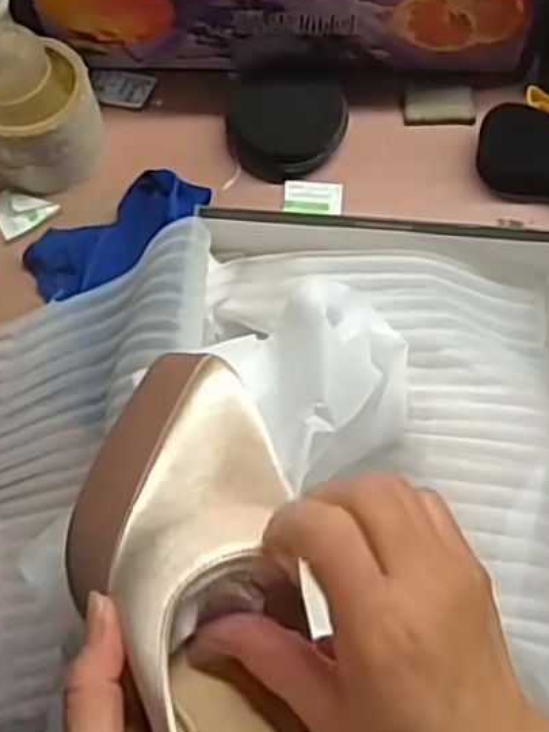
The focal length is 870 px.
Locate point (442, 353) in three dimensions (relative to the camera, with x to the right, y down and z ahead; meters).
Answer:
(0.099, -0.009, 0.512)

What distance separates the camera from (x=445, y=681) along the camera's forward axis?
0.32 m

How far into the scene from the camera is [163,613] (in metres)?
0.34

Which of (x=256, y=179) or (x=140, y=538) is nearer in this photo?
(x=140, y=538)

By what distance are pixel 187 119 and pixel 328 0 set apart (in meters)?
0.15

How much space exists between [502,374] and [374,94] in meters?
0.28

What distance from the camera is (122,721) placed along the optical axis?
1.120 feet

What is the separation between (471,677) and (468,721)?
1.3 cm

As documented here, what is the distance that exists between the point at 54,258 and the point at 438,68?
1.092ft

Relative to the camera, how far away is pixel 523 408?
0.51m

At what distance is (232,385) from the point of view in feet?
1.17

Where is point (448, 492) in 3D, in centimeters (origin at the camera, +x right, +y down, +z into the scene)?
(9.7, 6.7, 50.0)

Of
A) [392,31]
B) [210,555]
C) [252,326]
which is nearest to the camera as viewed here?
[210,555]

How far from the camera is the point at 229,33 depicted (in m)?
0.64

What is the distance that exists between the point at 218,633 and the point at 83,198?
391 mm

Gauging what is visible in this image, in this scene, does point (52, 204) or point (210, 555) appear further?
point (52, 204)

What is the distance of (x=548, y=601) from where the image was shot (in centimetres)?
49.1

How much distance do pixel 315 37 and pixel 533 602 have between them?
0.41 metres

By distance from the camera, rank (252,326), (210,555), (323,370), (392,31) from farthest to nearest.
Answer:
(392,31)
(252,326)
(323,370)
(210,555)

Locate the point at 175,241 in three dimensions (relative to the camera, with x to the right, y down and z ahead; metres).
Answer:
(-0.060, -0.077, 0.532)

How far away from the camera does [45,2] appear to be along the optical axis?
0.61m

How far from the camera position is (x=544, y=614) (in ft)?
1.60

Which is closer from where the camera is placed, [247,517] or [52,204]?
[247,517]
